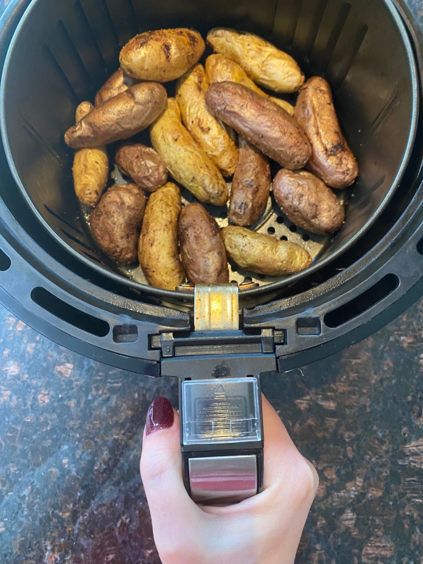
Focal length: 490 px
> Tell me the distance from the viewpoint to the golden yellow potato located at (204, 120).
Maybe 333 millimetres.
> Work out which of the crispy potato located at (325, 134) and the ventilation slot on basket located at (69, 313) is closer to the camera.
The ventilation slot on basket, by the look of it.
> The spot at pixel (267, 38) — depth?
Looks like 348 millimetres.
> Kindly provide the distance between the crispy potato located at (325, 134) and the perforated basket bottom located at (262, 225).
That's roughly 74 millimetres.
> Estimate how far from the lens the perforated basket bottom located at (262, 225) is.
About 354 millimetres.
